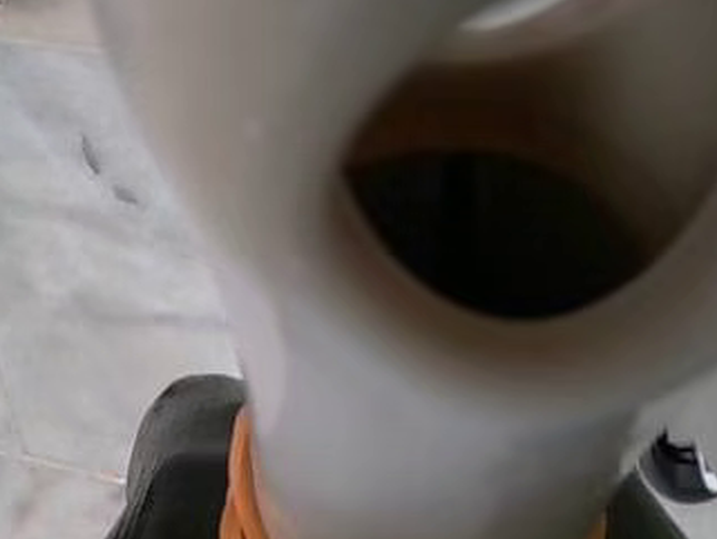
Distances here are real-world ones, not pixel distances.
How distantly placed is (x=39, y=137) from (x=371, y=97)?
0.705 metres

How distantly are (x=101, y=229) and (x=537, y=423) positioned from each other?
2.238 ft

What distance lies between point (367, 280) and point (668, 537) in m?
0.035

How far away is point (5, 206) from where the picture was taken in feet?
2.358

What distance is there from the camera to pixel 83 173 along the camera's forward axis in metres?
0.705

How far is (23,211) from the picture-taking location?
0.716 m

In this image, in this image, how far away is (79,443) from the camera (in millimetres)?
718

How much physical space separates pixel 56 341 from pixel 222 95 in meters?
0.704

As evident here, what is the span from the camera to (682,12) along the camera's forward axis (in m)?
0.058

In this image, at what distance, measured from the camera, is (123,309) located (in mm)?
704

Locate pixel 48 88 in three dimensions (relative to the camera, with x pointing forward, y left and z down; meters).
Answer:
(0.706, 0.240, -0.139)

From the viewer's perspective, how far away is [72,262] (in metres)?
0.710

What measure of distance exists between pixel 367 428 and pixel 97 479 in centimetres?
70.9

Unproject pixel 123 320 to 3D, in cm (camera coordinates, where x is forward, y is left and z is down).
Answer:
(70.5, 18.4, 4.0)

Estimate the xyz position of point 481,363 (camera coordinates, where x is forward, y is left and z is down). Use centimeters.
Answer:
(5.7, -0.8, 0.6)

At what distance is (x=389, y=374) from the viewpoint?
5.8 centimetres

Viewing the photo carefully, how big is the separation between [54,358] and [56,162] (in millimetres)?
155

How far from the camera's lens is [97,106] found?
703mm
